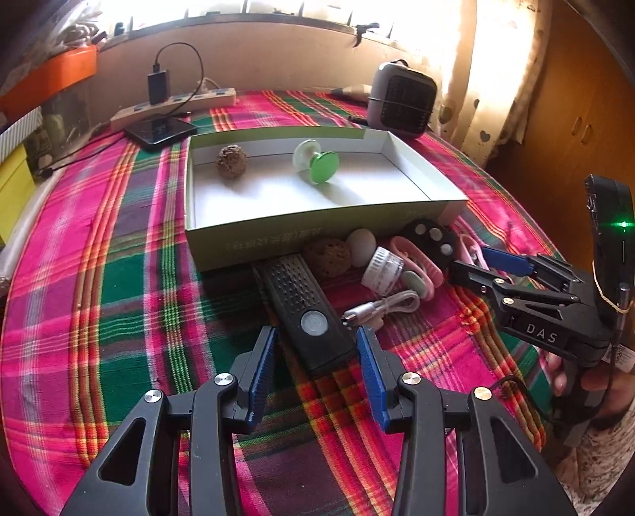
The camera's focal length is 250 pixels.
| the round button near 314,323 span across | 1.4 cm |
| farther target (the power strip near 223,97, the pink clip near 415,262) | the power strip |
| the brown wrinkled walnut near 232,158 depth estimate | 19.1 cm |
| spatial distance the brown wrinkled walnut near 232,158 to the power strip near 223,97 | 28.1 cm |
